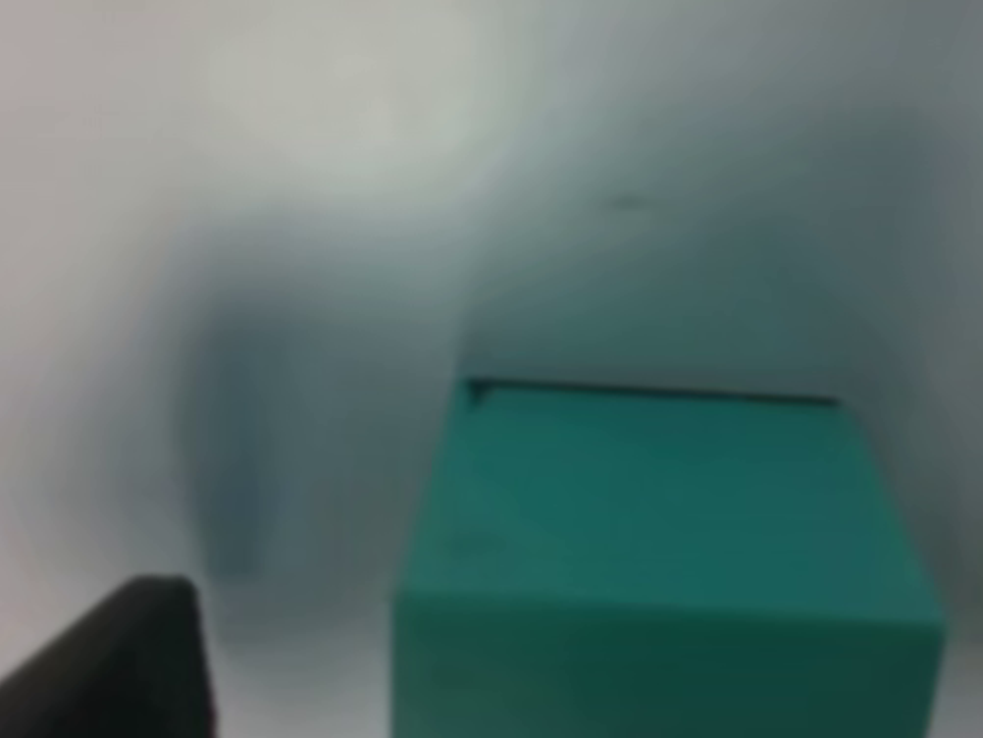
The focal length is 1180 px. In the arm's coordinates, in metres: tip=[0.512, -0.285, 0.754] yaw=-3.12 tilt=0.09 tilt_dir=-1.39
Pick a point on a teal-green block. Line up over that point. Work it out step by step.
Teal-green block: at (664, 593)
Where the gripper would land: (599, 630)
Gap right in the picture ~ 0.004 m
Gap up in the picture ~ 0.016 m
Picture right, in the arm's axes = (cos(yaw), sin(yaw)) = (cos(-3.12), sin(-3.12)) = (-1.000, -0.022)
Picture up, in the arm's axes = (-sin(yaw), cos(yaw)) = (0.022, -1.000)
Move = gap right * picture right + gap up * picture up = 0.004 * (-1.000, -0.022) + 0.016 * (0.022, -1.000) = (-0.004, -0.016) m
Target = tip + move = (0.512, -0.285) + (-0.004, -0.016) = (0.508, -0.301) m
Length of the move = sqrt((-0.004)**2 + (-0.016)**2) = 0.016 m
Already lined up (within 0.02 m)? 0.016 < 0.02, so yes
